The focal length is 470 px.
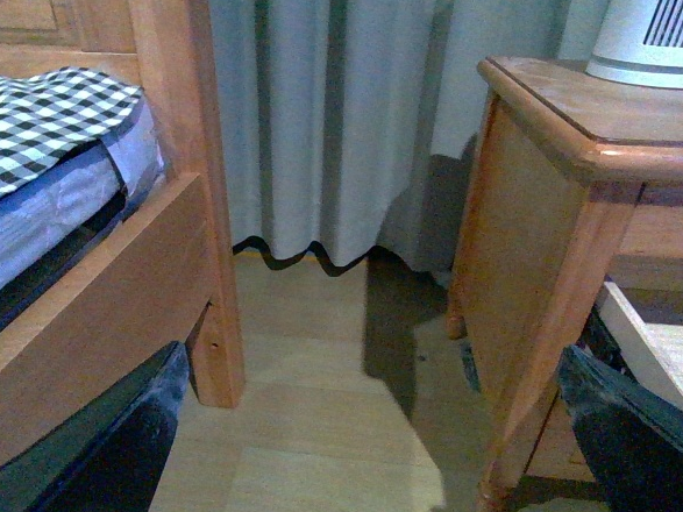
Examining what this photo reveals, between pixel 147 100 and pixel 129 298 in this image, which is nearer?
pixel 129 298

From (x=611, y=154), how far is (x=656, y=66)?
0.277 m

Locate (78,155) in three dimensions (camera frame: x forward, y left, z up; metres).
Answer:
(0.342, 0.197, 0.075)

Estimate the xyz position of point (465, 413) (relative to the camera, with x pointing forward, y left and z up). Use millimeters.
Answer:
(728, -195, -248)

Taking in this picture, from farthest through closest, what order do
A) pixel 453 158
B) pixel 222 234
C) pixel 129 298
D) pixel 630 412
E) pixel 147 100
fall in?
pixel 453 158, pixel 222 234, pixel 147 100, pixel 129 298, pixel 630 412

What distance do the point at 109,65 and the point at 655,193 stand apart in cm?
48.4

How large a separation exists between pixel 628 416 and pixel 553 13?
0.852 m

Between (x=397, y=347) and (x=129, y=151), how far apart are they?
23.81 inches

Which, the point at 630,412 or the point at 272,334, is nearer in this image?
the point at 630,412

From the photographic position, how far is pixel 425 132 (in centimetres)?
89.2

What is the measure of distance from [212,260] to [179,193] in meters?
0.117

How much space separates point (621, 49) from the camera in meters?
0.525

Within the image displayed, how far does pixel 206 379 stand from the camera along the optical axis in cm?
66.6

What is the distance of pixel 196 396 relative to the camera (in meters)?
0.729

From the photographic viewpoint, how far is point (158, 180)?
0.458 m

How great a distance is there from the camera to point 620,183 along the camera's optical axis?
0.343 m

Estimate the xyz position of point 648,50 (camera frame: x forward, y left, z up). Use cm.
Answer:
(50.9, -33.1, 22.1)

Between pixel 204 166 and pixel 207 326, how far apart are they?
222mm

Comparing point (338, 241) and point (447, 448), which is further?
point (338, 241)

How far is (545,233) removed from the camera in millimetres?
430

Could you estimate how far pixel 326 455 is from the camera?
25.64 inches

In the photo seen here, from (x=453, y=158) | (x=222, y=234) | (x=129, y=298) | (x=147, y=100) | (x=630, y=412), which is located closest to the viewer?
(x=630, y=412)

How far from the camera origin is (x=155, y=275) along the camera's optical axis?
1.341 feet
